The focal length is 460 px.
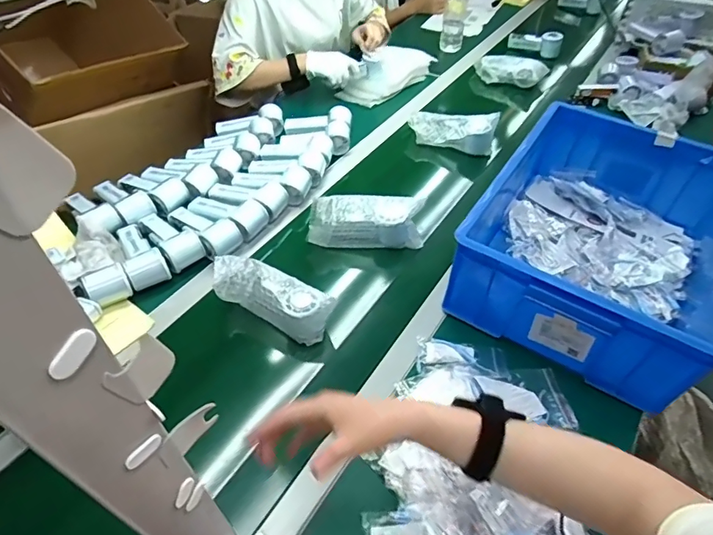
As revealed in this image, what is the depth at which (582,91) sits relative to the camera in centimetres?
121.3

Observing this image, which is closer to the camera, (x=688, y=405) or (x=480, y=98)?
(x=688, y=405)

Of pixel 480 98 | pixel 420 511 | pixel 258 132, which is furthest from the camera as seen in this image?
pixel 480 98

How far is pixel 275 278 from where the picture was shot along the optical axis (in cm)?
68.5

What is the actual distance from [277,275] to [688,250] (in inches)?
27.92

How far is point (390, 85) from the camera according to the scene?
1.19 meters

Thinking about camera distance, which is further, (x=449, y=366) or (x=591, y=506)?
(x=449, y=366)

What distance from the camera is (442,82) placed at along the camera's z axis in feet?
4.19

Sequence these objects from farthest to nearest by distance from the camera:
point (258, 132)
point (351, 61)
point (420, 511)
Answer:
point (351, 61), point (258, 132), point (420, 511)

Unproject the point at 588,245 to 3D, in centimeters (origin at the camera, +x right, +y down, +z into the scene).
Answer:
(40.4, -3.8, 80.1)

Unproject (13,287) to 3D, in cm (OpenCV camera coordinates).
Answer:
(-9.5, 0.6, 12.8)

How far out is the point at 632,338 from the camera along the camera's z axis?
1.852ft

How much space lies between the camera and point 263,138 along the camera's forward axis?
3.332ft

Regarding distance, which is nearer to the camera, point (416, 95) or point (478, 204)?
point (478, 204)

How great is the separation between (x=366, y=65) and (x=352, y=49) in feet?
0.62

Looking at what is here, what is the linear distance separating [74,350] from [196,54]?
141.2 cm

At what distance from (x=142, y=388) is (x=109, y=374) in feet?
0.07

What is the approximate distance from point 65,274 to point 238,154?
0.40 meters

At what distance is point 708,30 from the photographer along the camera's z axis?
4.017 ft

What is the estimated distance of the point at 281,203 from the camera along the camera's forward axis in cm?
86.1

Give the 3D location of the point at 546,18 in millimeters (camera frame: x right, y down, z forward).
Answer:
(692, -908, 1674)

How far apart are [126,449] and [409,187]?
3.602 feet

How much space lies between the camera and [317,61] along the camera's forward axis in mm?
1128
